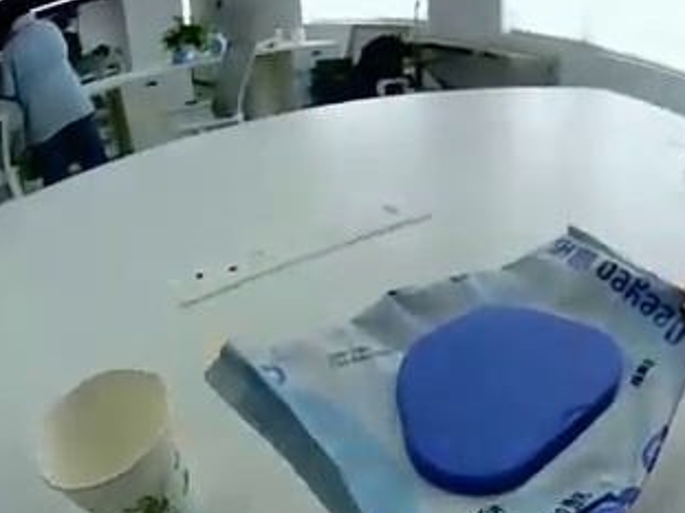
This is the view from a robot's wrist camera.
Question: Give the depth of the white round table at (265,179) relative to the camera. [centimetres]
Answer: 66.1

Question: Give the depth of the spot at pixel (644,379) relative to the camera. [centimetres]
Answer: 16.6

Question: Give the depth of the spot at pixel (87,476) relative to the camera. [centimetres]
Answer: 18.3

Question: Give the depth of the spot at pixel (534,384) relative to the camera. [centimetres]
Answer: 16.3

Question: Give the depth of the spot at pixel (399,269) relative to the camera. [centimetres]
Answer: 43.2

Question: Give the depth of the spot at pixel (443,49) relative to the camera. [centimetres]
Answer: 258.4

